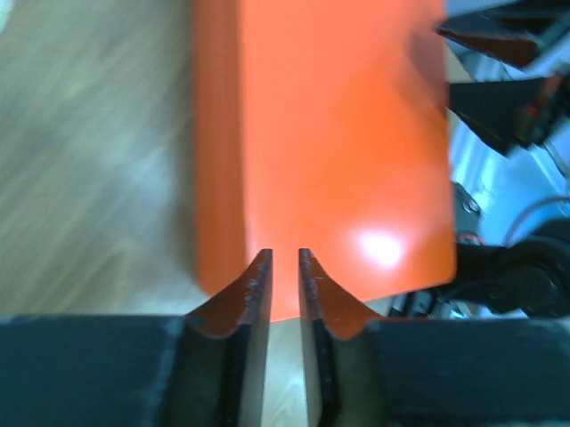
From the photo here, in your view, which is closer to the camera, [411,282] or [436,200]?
[411,282]

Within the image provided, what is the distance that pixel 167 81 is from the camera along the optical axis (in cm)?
23.5

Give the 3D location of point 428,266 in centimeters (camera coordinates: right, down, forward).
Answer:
(11.0, 4.2, 26.8)

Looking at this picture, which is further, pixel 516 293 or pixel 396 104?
pixel 516 293

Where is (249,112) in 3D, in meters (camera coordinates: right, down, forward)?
(-0.020, -0.055, 0.190)

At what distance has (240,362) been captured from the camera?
0.052 m

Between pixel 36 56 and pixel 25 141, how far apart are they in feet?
0.162

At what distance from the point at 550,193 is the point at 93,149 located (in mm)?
636

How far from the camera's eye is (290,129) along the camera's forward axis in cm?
20.3

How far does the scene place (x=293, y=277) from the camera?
199 millimetres

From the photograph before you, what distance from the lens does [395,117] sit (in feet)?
0.827

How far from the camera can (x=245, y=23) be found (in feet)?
0.623

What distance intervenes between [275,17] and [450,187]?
192mm

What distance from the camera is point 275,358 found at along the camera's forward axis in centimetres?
27.2

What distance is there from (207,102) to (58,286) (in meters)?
0.144

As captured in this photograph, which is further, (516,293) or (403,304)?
(403,304)

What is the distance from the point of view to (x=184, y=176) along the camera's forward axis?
23.9 cm
